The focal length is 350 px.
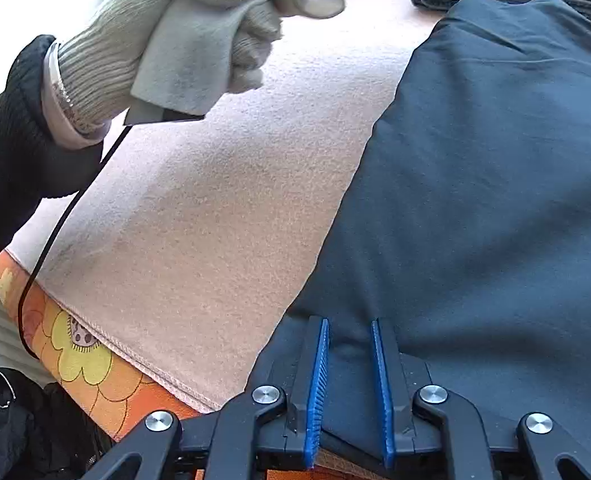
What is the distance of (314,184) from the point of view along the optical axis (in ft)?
0.602

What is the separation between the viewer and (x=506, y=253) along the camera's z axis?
101mm

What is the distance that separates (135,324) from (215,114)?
166mm

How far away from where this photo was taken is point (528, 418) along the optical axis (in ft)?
0.178

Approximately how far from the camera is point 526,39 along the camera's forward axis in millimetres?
143

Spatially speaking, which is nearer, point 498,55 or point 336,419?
point 336,419

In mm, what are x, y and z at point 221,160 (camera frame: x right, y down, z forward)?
(-50, -52, 222)

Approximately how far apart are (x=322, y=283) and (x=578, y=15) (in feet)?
0.775

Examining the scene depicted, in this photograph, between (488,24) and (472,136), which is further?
(488,24)

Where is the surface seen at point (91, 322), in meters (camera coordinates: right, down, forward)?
(-0.133, 0.052, 0.192)

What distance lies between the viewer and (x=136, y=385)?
16.1 cm

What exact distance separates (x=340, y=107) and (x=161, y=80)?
0.113 m

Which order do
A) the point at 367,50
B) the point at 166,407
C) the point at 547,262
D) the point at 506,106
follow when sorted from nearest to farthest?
the point at 547,262 < the point at 506,106 < the point at 166,407 < the point at 367,50

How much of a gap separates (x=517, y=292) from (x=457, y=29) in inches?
6.40

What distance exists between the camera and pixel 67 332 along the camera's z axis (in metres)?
0.200

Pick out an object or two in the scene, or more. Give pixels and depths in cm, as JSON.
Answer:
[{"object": "pink blanket", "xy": [211, 223], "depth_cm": 19.6}, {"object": "dark pants", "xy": [572, 200], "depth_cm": 9.5}]

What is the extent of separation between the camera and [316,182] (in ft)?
0.601

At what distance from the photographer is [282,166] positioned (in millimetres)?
198
